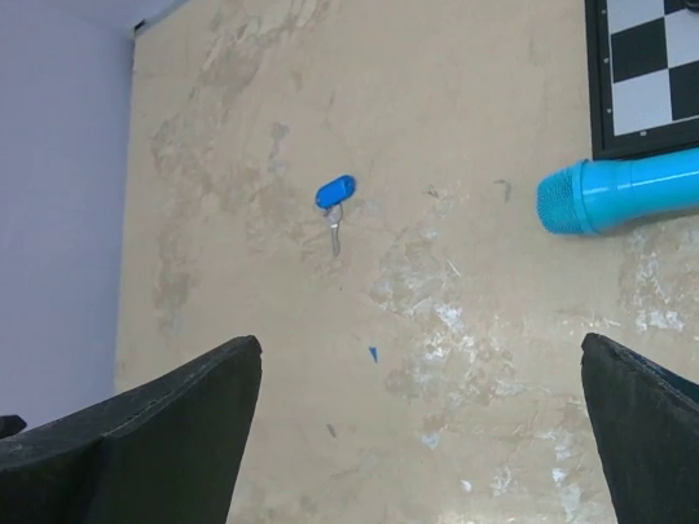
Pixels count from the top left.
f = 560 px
Which way should the end effector shift to line up with the key near (x=333, y=214), left or right?
A) right
B) left
B
Along the line the hand is pointing, how far ahead of the fingertips does the key near (x=333, y=214) lie?
A) 13.5 inches
B) 25.6 inches
A
